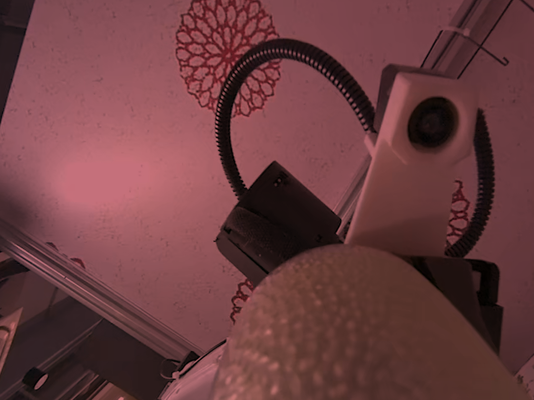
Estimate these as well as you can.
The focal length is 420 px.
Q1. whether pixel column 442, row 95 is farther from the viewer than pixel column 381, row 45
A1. no

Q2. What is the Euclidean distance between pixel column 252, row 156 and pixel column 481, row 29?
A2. 380 mm

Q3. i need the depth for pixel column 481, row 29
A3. 548 mm

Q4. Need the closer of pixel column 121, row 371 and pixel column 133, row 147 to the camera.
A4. pixel column 133, row 147

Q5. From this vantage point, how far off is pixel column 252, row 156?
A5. 699 mm

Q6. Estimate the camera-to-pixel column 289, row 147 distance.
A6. 678 mm

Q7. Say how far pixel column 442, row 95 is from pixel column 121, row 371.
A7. 931 mm

